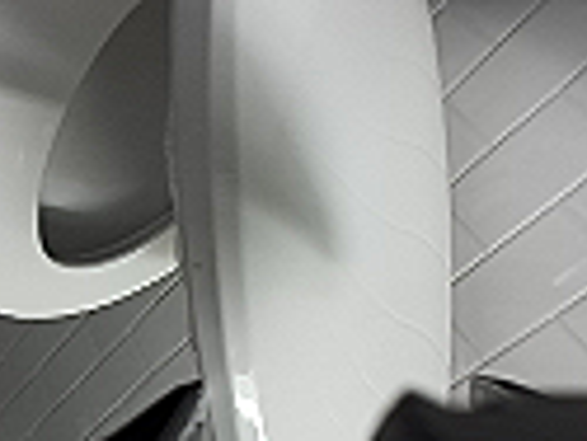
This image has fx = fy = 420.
<question>Need depth of point (462, 166) from the camera. No need to be exact.</question>
<answer>The depth is 43 cm.</answer>
<question>Need depth of point (509, 119) from the camera. No need to be exact.</question>
<answer>The depth is 42 cm.</answer>
<question>Need depth of point (486, 340) from the camera. No need to be exact.</question>
<answer>The depth is 42 cm.</answer>
<question>Need depth of point (565, 279) from the camera. No need to be exact.</question>
<answer>The depth is 40 cm.</answer>
<question>Need depth of point (138, 354) from the camera. No need to be exact.</question>
<answer>The depth is 59 cm.</answer>
